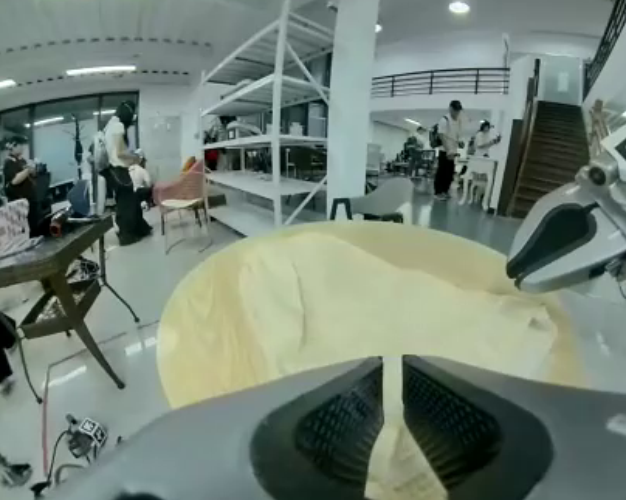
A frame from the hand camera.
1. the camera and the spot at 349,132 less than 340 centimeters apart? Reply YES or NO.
YES
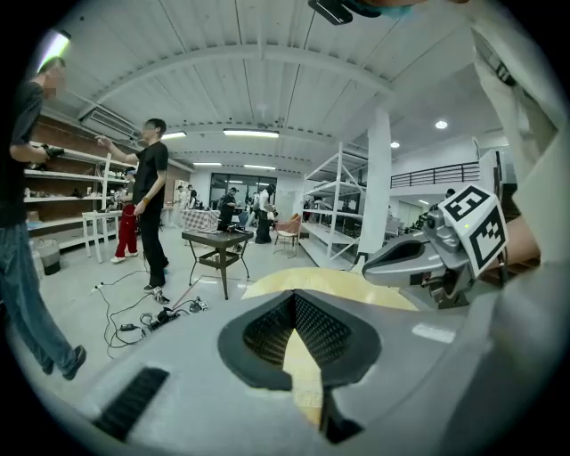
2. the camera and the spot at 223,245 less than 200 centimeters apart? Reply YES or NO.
YES
